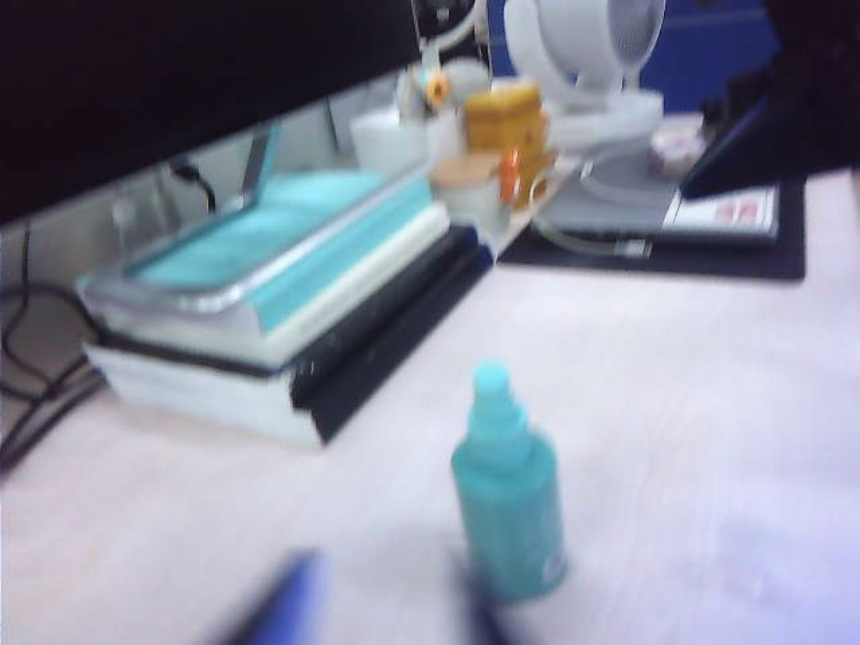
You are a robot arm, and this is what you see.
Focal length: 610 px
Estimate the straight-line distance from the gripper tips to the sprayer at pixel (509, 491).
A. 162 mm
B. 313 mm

A

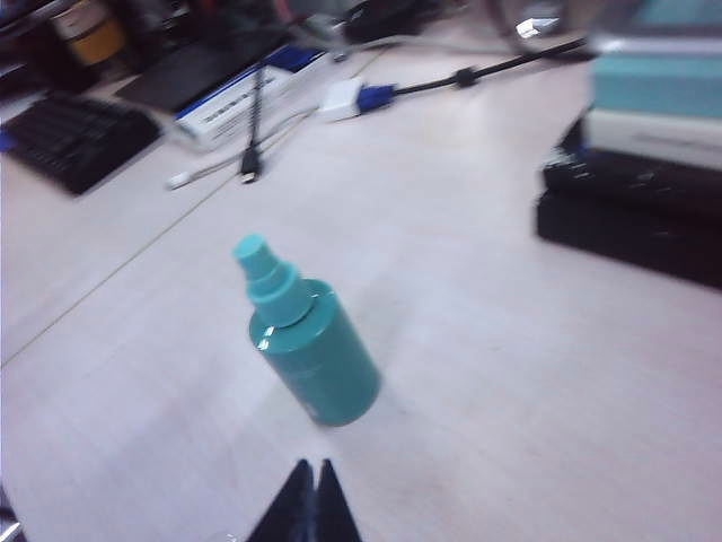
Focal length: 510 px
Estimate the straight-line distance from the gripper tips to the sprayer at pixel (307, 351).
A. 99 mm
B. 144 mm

B

